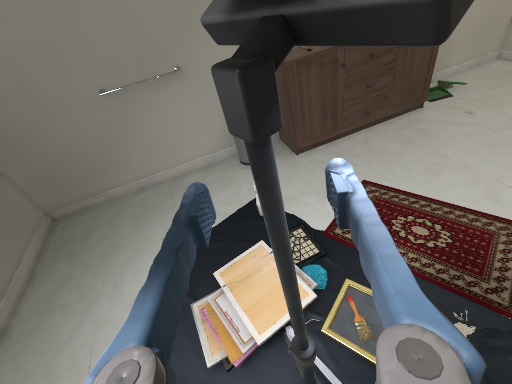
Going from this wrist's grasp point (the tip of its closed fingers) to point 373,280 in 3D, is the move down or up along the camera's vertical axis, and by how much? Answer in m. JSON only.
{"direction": "down", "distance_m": 0.033}

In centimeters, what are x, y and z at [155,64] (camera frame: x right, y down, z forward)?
(-74.9, -95.0, 186.2)

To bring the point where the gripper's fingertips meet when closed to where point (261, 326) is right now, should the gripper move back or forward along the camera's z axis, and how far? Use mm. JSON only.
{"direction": "forward", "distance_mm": 933}

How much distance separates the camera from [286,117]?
2.17m

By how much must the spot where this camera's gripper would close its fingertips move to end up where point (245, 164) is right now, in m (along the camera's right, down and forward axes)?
(-0.105, -0.255, 2.137)

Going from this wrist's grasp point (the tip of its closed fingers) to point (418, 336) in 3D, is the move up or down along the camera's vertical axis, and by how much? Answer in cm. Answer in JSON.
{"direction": "down", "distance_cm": 3.6}

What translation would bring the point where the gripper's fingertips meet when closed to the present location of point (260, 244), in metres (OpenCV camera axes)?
(0.018, 0.307, 1.283)

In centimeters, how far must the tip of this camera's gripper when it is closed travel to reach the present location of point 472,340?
133.6

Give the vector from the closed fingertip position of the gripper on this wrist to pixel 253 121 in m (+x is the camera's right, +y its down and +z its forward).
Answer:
(-0.010, -0.040, -0.035)

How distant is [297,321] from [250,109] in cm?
29.5

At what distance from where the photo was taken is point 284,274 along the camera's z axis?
25.7 cm

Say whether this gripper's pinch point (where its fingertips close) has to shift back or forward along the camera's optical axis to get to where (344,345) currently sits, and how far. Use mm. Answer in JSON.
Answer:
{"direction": "forward", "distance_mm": 896}

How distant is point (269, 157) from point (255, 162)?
1.0 centimetres

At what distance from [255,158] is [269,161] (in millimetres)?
10

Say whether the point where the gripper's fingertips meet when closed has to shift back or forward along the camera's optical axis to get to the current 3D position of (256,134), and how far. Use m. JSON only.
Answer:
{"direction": "back", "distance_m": 0.030}

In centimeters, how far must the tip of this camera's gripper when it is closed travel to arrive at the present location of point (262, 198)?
1.7

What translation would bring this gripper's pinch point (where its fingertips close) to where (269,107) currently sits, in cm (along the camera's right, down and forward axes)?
(0.0, -4.9, -3.3)

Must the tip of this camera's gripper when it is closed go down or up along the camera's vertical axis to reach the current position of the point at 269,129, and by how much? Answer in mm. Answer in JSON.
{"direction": "up", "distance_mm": 38}

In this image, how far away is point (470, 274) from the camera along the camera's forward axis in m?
1.20

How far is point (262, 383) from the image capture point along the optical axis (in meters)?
1.04
